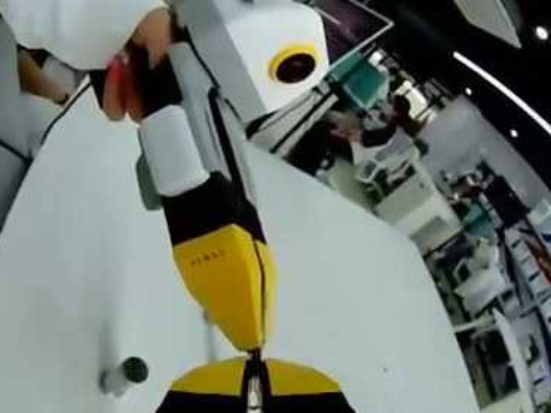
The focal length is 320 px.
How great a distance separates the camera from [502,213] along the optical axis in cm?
322.5

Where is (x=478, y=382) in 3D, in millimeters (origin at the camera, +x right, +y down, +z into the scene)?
(2611, 2097, 2848)

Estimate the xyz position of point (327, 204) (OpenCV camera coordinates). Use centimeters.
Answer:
(12.5, -0.6, 75.0)

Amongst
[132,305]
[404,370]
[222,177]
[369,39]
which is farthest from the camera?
[369,39]

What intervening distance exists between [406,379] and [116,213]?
585 millimetres

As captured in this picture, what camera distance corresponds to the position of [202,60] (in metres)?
0.138

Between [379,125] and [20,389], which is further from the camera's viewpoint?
[379,125]

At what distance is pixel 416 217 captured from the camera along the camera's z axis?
11.116ft

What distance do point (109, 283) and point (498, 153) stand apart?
6200 millimetres

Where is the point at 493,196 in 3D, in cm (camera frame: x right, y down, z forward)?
(282.9, -15.8, 335.1)

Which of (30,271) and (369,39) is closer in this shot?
(30,271)

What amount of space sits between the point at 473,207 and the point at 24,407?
4.434 m

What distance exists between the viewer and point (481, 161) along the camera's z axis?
4.780 meters

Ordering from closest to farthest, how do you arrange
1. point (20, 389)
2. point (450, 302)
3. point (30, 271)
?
1. point (20, 389)
2. point (30, 271)
3. point (450, 302)

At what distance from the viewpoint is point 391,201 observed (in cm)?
354.1

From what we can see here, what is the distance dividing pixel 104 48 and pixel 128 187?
242 millimetres

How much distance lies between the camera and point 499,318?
7.341ft

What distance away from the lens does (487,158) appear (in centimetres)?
473.1

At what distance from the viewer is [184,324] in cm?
29.6

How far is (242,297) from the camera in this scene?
0.346 ft

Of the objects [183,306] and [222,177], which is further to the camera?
[183,306]

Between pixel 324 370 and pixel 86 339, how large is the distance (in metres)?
0.309

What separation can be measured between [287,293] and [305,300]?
0.038 m
